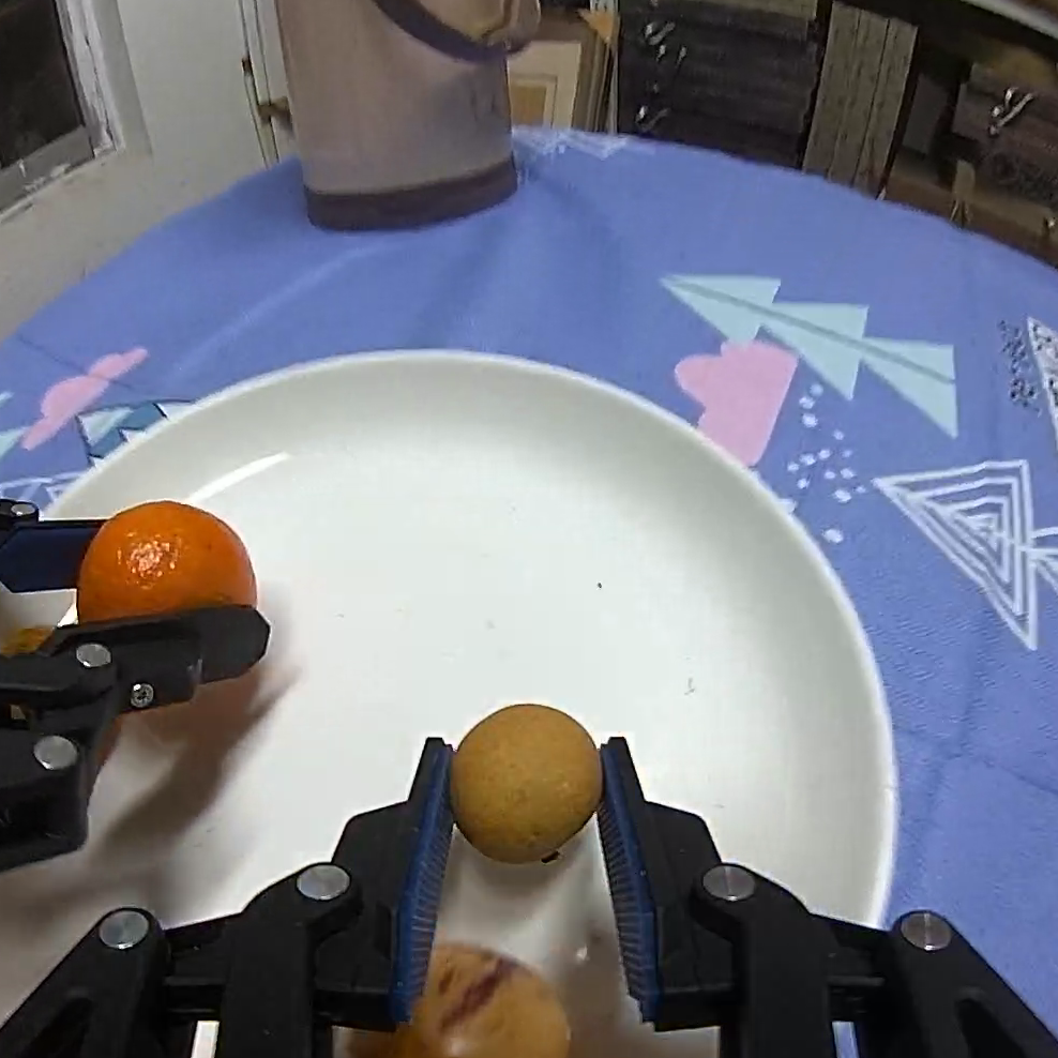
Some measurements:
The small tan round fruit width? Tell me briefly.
Close to 26 millimeters.
